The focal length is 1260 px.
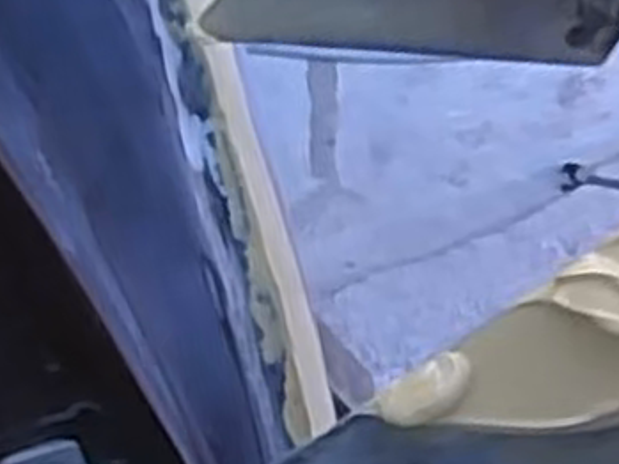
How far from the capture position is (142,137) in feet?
1.274

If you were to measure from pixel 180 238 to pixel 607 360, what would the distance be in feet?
0.630

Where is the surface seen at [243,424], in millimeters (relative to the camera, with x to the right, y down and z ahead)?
(-23, 68, 443)

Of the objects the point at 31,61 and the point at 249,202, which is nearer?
the point at 31,61

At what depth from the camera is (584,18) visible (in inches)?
15.22

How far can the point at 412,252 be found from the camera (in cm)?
163.8

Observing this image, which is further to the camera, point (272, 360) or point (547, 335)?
point (272, 360)

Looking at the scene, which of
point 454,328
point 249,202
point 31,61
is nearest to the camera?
point 31,61

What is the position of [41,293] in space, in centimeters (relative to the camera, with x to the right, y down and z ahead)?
(-7.5, 1.7, 35.3)

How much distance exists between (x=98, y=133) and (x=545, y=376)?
7.24 inches

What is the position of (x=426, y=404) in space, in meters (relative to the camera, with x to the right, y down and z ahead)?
(0.023, 0.034, 0.244)

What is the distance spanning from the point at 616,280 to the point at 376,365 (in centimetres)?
127.2

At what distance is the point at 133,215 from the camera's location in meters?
0.393

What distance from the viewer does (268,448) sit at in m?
0.445

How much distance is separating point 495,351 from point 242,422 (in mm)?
215

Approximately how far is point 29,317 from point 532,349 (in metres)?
0.166

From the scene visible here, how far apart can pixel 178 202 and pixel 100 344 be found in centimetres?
5.6

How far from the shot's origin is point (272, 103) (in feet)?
5.884

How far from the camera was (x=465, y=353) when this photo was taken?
242mm

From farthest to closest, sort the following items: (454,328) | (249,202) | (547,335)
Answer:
(454,328), (249,202), (547,335)

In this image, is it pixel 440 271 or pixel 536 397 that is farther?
pixel 440 271

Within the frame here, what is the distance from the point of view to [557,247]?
64.01 inches

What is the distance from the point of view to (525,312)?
0.777 ft
